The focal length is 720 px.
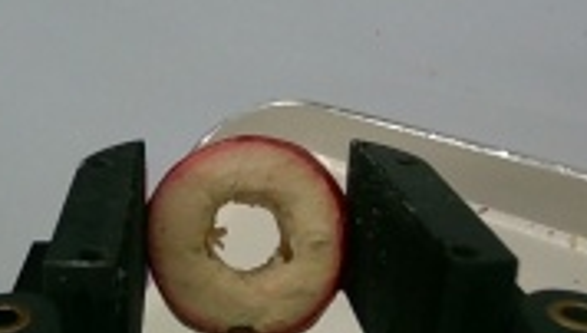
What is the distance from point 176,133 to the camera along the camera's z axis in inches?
11.17

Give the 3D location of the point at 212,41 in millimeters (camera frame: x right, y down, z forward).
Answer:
(-36, -55, 314)

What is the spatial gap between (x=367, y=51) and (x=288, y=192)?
0.648 feet

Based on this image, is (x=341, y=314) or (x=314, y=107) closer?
(x=341, y=314)

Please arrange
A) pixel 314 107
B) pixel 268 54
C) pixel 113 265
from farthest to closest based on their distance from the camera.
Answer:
1. pixel 268 54
2. pixel 314 107
3. pixel 113 265

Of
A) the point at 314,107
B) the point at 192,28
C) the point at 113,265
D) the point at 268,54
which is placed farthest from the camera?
the point at 192,28

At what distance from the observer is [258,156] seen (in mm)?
84

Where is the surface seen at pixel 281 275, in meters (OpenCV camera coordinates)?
(-0.002, 0.012, 0.082)

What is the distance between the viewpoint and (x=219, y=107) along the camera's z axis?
0.284 m

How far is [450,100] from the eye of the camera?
0.244m

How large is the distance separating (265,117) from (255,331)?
0.168 meters

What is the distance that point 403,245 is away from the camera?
8.2cm

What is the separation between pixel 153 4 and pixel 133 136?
93 millimetres

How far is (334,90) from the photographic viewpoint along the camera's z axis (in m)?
0.267

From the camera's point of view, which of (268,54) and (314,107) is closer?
(314,107)

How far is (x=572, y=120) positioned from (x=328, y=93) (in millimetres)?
82

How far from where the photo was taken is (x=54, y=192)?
0.287 m

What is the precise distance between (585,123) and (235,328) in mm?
168

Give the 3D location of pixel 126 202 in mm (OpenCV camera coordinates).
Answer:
(-20, 4, 83)

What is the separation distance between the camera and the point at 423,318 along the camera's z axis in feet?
0.253

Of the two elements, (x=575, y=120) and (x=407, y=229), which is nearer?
(x=407, y=229)

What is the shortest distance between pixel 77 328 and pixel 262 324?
22 millimetres

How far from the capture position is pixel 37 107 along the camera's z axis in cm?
33.3
